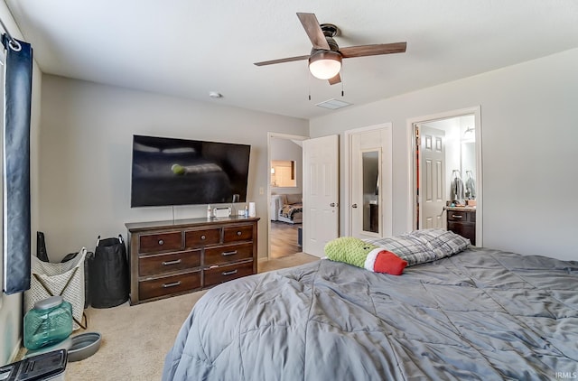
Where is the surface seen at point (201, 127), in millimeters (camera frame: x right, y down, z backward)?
(-1252, -901, -3965)

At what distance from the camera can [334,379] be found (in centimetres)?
79

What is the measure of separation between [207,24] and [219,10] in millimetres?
215

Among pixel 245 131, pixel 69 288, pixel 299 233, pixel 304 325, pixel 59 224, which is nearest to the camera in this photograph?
pixel 304 325

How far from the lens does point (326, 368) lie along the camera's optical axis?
0.81 meters

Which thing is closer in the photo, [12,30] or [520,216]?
[12,30]

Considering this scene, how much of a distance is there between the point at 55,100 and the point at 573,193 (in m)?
5.24

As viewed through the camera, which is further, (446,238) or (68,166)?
(68,166)

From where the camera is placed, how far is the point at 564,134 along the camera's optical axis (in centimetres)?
251

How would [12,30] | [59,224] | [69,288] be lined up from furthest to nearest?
[59,224] → [69,288] → [12,30]

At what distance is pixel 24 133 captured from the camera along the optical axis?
1.76 metres

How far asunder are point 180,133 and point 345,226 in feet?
9.37

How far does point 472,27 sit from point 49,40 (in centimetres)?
338

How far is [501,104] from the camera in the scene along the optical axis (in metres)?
2.87

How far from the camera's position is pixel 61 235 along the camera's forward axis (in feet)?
9.99

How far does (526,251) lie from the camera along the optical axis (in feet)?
8.99

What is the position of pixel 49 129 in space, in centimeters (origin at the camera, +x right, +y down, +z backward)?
(-259, -66, -298)

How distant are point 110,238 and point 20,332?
1.16 meters

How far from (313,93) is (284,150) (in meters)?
5.99

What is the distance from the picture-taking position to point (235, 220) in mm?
3596

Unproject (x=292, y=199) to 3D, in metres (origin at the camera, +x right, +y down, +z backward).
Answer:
(0.11, 0.33, -9.47)

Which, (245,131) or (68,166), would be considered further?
(245,131)

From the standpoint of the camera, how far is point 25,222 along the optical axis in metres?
1.78
